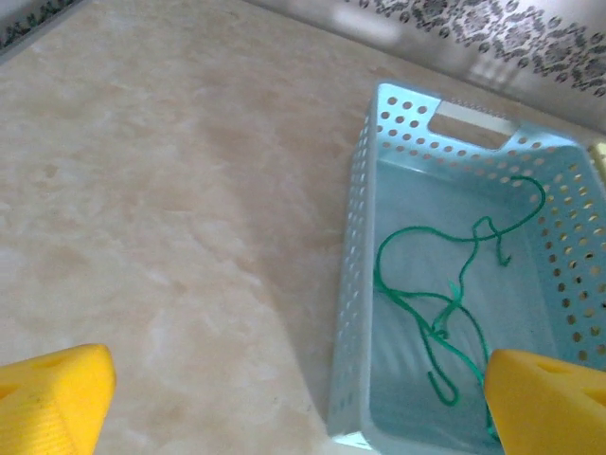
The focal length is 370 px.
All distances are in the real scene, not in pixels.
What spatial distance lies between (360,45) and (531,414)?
0.540 meters

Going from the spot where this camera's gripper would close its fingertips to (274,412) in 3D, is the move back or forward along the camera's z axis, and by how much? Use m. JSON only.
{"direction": "forward", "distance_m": 0.141}

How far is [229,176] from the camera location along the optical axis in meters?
0.334

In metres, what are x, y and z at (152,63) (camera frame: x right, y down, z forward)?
(-0.155, -0.181, 0.399)

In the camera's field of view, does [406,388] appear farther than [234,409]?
Yes

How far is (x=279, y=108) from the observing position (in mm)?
403

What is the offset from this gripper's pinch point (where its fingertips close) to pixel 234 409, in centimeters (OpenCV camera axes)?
(-4.0, 7.7, 13.7)

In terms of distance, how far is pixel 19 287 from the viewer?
242 millimetres

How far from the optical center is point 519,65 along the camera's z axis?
1.712 ft

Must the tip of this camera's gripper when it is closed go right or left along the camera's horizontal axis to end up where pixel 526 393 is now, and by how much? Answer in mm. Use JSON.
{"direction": "right", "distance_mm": 49}

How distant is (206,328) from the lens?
0.255m

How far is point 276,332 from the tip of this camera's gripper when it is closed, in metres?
0.176

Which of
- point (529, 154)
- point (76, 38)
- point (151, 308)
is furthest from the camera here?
point (76, 38)

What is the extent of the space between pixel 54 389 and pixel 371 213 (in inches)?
7.65

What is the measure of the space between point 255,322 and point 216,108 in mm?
229

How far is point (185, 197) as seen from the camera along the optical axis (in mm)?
311

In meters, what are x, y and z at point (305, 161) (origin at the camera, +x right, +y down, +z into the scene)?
(0.009, -0.068, 0.366)

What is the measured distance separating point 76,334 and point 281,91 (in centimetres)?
31.6

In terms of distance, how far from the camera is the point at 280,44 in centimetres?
47.6

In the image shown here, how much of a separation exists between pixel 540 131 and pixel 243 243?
28.9cm

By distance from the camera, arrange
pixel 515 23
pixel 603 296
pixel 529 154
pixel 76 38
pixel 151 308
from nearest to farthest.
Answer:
pixel 151 308
pixel 603 296
pixel 529 154
pixel 76 38
pixel 515 23

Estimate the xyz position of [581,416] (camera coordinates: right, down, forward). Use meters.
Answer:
(0.050, 0.032, 0.065)

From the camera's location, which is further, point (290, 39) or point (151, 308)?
point (290, 39)

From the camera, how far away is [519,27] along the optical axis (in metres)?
0.488

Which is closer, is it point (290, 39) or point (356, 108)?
point (356, 108)

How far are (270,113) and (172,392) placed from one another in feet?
0.934

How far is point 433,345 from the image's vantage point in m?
0.284
